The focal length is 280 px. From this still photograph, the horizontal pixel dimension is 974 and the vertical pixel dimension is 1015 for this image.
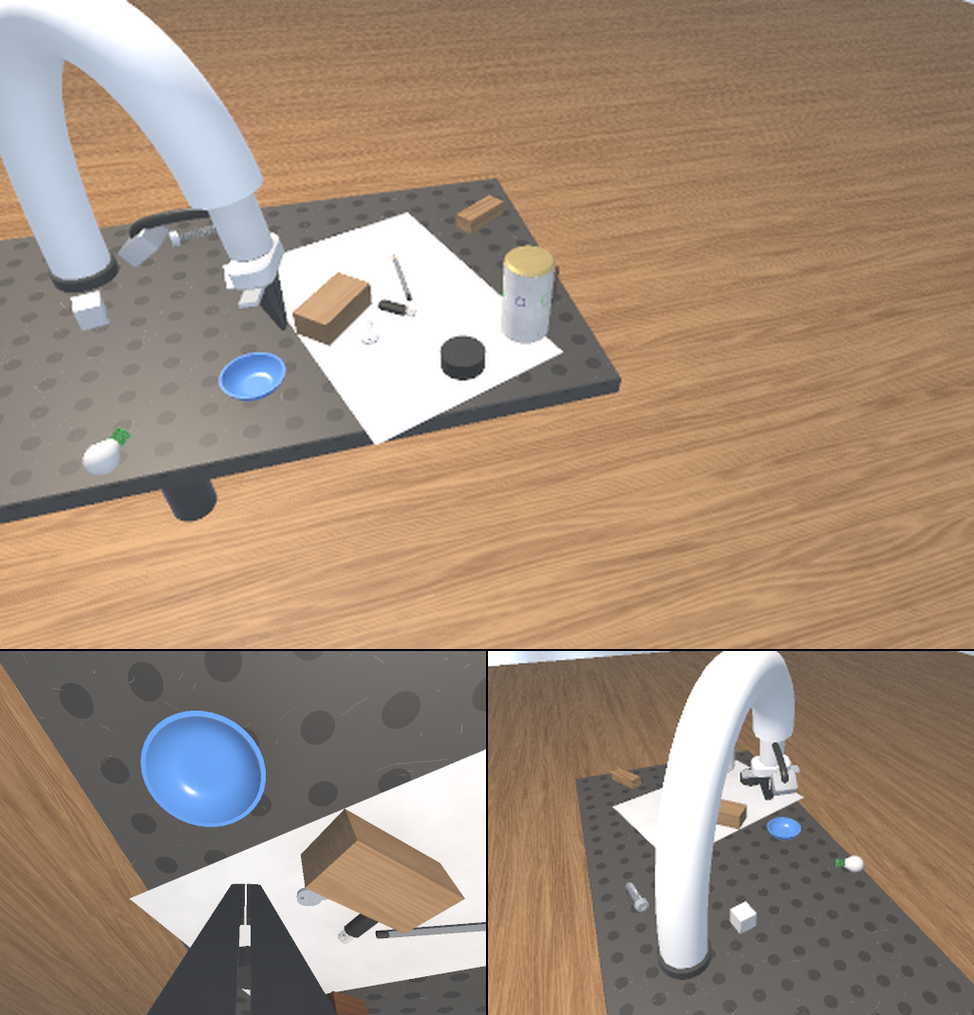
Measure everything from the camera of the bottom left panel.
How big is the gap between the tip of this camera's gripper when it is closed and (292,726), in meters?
0.10

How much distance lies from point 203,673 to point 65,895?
4.736 feet

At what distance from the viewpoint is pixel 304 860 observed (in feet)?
0.76

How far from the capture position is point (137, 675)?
16.6cm

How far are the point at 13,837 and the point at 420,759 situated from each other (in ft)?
4.47

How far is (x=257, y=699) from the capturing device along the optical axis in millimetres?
170

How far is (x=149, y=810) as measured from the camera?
0.740 ft

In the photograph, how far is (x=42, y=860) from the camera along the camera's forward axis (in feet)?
3.82

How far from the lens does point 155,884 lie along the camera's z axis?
281 millimetres

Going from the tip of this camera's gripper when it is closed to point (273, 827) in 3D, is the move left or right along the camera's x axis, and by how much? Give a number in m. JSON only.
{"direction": "right", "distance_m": 0.023}

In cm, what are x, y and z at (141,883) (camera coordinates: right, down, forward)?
(-43.6, 21.9, 120.9)

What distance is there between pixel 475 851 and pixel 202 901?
0.25 m

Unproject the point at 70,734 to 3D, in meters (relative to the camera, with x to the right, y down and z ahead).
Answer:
(-0.118, -0.067, 0.192)

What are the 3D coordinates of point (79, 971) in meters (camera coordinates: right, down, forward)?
(-1.035, 0.879, 1.773)

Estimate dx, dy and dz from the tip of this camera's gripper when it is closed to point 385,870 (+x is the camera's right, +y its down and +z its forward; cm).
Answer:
(9.7, -0.5, 3.3)

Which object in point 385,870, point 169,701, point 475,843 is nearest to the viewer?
point 169,701

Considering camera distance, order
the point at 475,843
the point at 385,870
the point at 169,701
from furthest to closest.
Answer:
the point at 475,843 → the point at 385,870 → the point at 169,701

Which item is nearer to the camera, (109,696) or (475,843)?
(109,696)

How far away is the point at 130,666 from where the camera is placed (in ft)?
0.54

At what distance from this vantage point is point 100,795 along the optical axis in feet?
0.72

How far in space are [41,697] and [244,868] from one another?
193 mm

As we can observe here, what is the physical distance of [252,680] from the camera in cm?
16.3

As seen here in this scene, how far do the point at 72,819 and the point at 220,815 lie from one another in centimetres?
101.6

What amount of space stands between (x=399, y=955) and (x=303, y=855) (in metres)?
0.20

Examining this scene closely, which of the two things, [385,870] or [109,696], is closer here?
[109,696]
